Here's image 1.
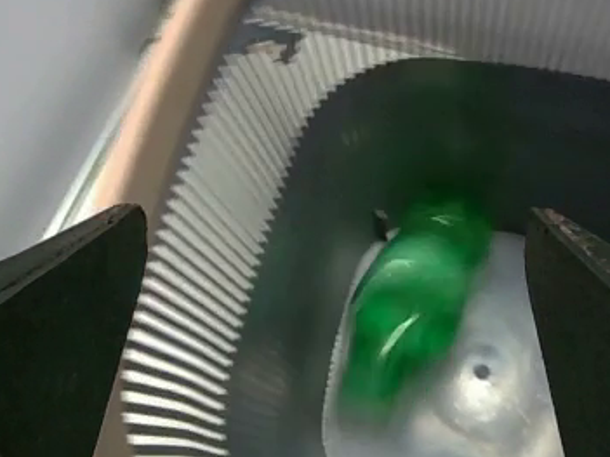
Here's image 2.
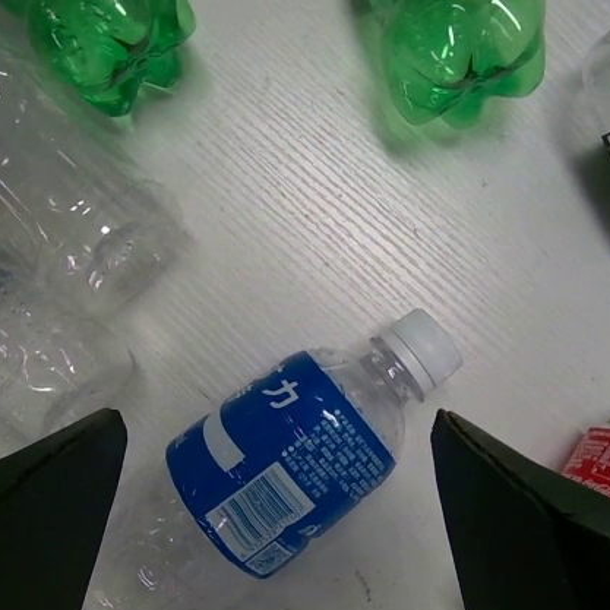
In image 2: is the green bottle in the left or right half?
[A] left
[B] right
B
